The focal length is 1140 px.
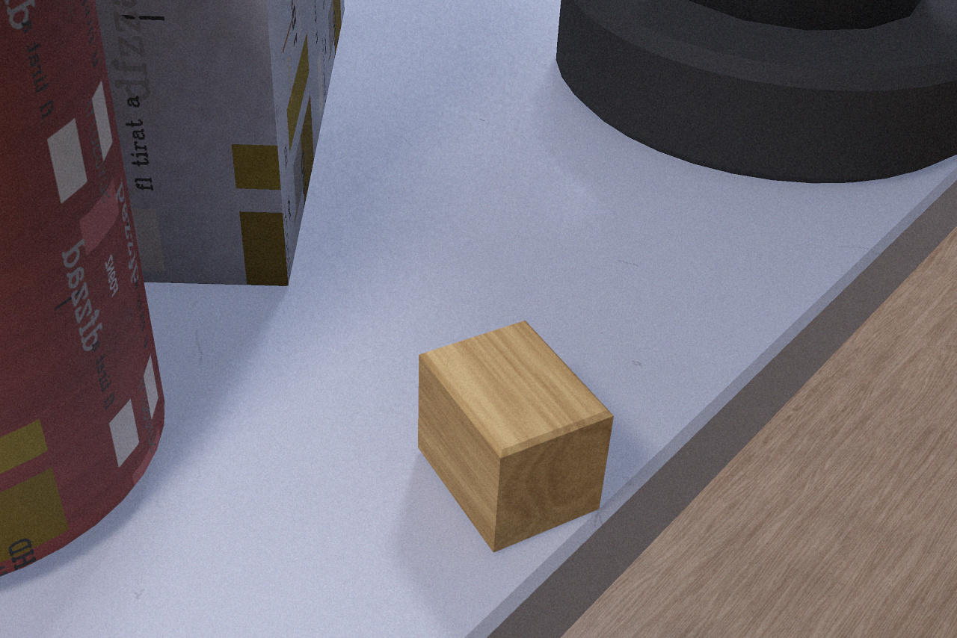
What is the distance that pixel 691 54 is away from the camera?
311 millimetres

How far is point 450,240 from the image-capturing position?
0.295 meters

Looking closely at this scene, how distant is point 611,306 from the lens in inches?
10.86

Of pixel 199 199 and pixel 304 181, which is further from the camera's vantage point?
pixel 304 181

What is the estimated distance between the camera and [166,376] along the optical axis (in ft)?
0.819

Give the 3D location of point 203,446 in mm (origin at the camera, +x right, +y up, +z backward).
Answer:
(-56, -26, -233)

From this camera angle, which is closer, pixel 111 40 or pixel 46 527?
pixel 46 527

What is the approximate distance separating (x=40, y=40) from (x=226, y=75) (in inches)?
3.26

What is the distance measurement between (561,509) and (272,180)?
0.100m

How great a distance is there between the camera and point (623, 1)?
333mm

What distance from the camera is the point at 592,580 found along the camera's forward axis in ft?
0.767

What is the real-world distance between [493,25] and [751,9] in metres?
0.106

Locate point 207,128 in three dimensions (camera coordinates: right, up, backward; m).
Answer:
(-0.059, 0.042, -0.249)

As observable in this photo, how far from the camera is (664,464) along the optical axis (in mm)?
237

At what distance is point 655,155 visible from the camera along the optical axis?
1.096 feet

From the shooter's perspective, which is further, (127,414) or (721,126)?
(721,126)
